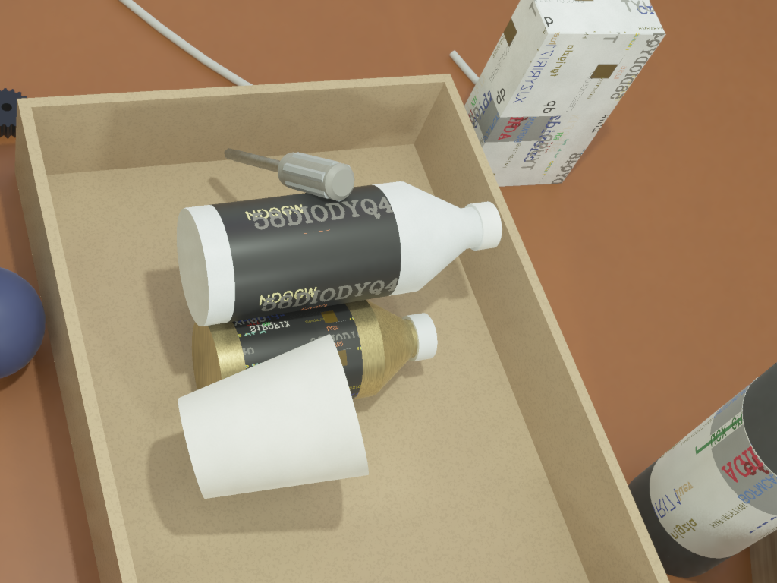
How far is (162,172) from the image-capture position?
788mm

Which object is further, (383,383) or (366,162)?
(366,162)

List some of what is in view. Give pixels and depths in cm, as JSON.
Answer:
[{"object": "cup", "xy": [275, 425], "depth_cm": 60.2}, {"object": "bottle", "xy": [321, 249], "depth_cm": 65.2}]

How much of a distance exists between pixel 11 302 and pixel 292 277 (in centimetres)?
15.8

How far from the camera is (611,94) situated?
80.5 cm

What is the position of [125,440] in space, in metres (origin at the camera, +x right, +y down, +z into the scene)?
(-0.157, 0.089, 0.680)

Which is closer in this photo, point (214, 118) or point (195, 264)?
point (195, 264)

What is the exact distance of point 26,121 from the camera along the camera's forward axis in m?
0.690

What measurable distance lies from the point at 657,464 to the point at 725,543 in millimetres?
65

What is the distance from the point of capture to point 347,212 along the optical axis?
66.4 cm

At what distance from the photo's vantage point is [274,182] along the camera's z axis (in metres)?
0.812

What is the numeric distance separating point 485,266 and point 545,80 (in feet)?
0.436

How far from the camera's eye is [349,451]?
607mm

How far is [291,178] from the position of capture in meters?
0.682

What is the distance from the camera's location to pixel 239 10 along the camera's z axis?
2.930ft

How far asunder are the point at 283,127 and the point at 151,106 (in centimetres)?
10.2

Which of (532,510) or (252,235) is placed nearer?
(252,235)

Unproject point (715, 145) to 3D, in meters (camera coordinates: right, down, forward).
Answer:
(0.281, -0.125, 0.974)
